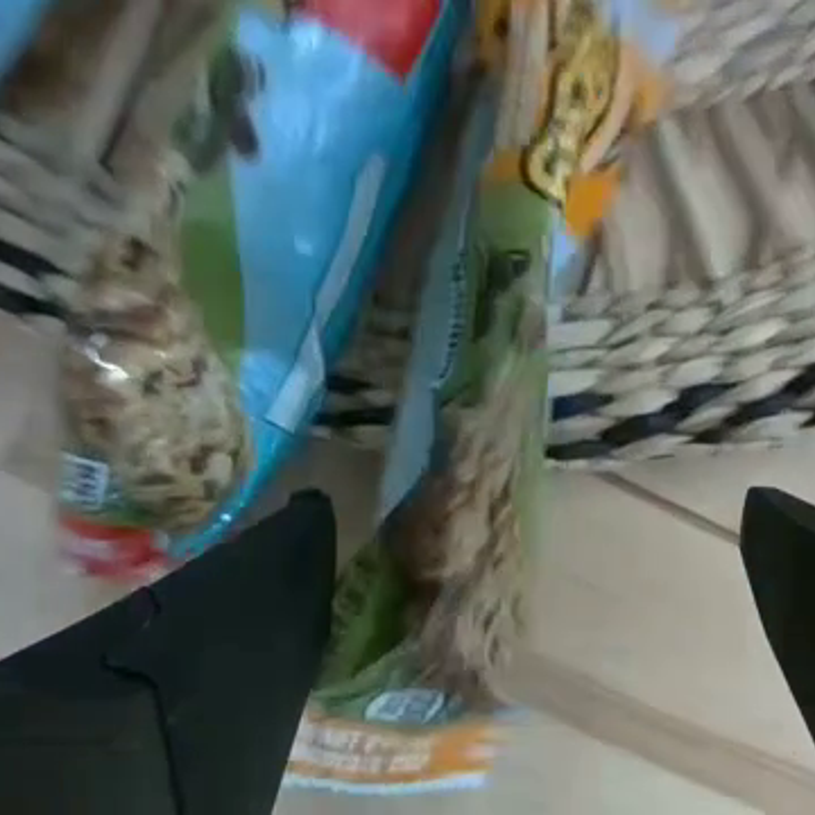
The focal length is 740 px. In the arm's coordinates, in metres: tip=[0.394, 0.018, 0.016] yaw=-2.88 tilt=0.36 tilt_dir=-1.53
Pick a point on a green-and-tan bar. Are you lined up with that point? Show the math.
Green-and-tan bar: pixel (447, 564)
Going straight down, the gripper lands at: (537, 504)
Error right in the picture ≈ -0.016 m
Error up in the picture ≈ -0.003 m
Picture right, in the arm's axes = (cos(yaw), sin(yaw)) = (cos(-2.88), sin(-2.88)) = (-0.966, -0.259)
Picture up, in the arm's axes = (-sin(yaw), cos(yaw)) = (0.259, -0.966)
Move = error right × picture right + error up × picture up = -0.016 × (-0.966, -0.259) + (-0.003) × (0.259, -0.966) = (0.015, 0.007) m
Target = tip + move = (0.394, 0.018) + (0.015, 0.007) = (0.409, 0.025) m
Length of the move = √(0.015² + 0.007²) = 0.017 m
Lined up (within 0.02 m)? 0.017 < 0.02, so yes
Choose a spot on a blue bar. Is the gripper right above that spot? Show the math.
Blue bar: pixel (222, 270)
Going straight down, the gripper lands at: (537, 504)
Error right in the picture ≈ -0.048 m
Error up in the picture ≈ 0.037 m
Picture right, in the arm's axes = (cos(yaw), sin(yaw)) = (cos(-2.88), sin(-2.88)) = (-0.966, -0.259)
Picture up, in the arm's axes = (-sin(yaw), cos(yaw)) = (0.259, -0.966)
Move = error right × picture right + error up × picture up = -0.048 × (-0.966, -0.259) + 0.037 × (0.259, -0.966) = (0.056, -0.023) m
Target = tip + move = (0.394, 0.018) + (0.056, -0.023) = (0.450, -0.005) m
Length of the move = √(0.056² + (-0.023)²) = 0.061 m
Lined up (within 0.02 m)? 0.061 ≥ 0.02, so no
